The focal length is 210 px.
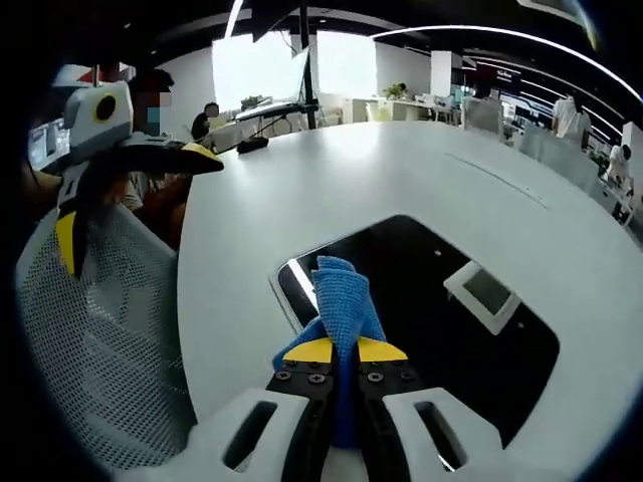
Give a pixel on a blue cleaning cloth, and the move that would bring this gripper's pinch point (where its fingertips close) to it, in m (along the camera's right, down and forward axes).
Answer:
[342, 291], offset (-0.007, -0.030, -0.018)

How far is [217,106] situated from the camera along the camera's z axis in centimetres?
260.1

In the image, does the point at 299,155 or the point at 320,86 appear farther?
the point at 320,86

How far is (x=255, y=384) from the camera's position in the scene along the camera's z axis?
0.11m

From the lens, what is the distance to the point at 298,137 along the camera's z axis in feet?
2.04

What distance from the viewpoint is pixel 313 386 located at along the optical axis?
0.204 ft

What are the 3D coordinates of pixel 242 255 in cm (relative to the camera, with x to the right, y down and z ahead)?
(-9.5, 1.2, 20.7)

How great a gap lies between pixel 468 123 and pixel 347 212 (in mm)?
2057

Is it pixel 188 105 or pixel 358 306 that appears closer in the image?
pixel 358 306

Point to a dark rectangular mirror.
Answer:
(442, 331)

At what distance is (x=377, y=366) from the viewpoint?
73 millimetres

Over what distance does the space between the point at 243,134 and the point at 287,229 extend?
8.728ft

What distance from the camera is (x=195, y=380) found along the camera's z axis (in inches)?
4.26

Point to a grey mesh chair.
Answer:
(90, 331)

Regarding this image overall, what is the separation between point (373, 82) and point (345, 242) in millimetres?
5279

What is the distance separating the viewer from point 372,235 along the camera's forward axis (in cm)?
20.9

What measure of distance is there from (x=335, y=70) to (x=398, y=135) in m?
4.63

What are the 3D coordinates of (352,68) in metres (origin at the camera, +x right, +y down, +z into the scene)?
(0.427, -3.998, 3.579)

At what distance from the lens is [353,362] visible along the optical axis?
0.09 meters

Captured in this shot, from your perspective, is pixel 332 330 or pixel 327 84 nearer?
pixel 332 330
